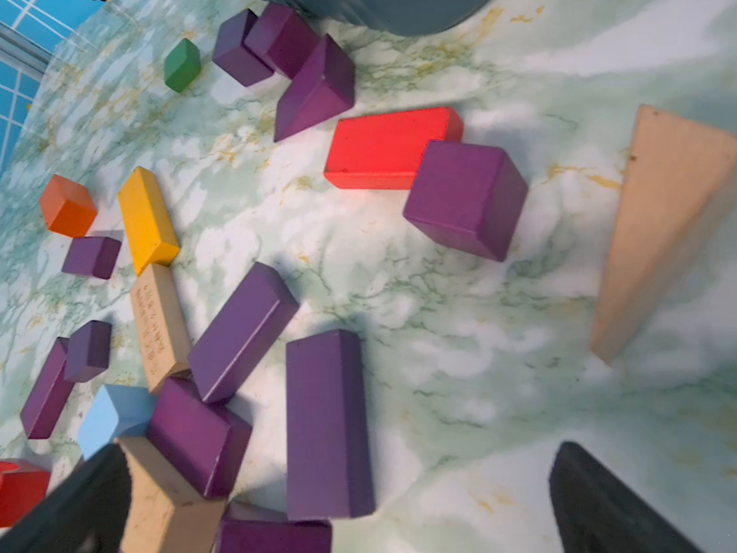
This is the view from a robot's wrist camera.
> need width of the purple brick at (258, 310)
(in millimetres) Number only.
30
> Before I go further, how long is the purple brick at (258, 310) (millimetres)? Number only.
63
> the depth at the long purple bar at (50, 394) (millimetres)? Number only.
291
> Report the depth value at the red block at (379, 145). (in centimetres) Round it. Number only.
19
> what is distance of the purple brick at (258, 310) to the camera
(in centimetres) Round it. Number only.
20
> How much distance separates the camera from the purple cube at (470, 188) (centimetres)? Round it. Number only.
14
